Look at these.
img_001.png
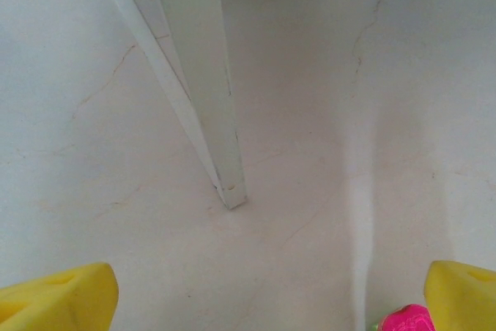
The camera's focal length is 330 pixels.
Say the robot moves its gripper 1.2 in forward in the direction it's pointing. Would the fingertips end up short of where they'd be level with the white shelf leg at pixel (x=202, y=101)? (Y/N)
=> N.
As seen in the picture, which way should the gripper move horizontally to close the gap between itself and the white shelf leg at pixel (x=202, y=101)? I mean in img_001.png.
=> Left.
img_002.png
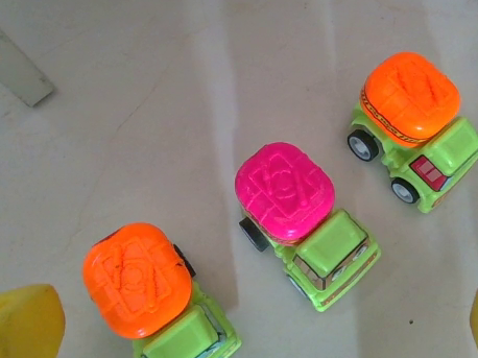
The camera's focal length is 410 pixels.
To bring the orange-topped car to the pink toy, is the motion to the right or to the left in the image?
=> Left.
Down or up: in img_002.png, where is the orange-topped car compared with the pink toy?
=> Up.
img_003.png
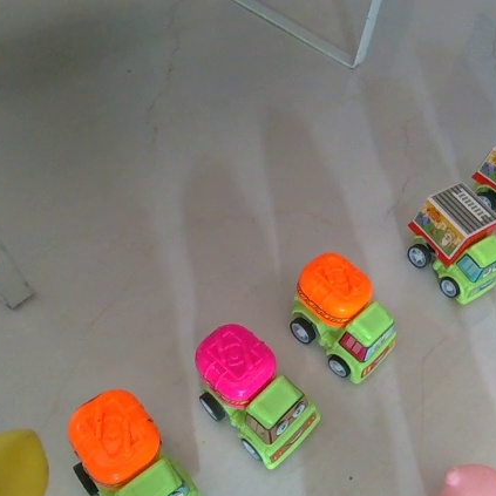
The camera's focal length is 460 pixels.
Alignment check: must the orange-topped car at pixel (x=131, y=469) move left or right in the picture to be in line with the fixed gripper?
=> Right.
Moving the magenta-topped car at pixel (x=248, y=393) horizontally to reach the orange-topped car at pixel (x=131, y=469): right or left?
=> Left.
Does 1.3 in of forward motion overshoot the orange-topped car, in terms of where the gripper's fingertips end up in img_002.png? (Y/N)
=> N.
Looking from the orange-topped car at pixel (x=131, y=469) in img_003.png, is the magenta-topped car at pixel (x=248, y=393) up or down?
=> Up.
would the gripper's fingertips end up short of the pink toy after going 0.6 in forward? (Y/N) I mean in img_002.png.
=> Y.
